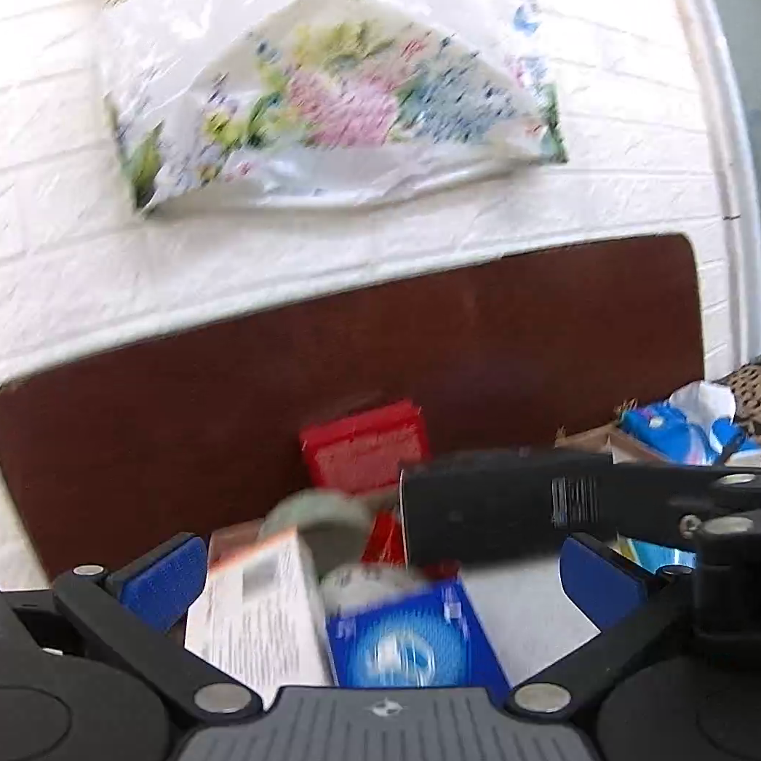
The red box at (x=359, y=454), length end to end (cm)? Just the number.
10.0
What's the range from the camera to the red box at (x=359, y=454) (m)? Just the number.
0.440
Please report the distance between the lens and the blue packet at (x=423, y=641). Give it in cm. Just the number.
17.9
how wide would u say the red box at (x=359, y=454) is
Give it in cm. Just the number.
6.3
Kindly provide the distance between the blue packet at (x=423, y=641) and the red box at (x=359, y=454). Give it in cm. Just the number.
26.8
